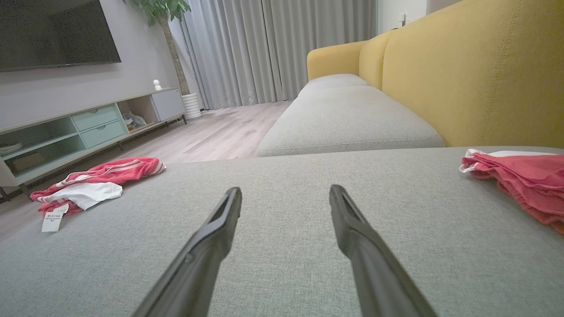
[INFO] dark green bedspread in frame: no
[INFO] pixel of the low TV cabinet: (88, 127)
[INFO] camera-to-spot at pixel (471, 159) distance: 28.5 centimeters
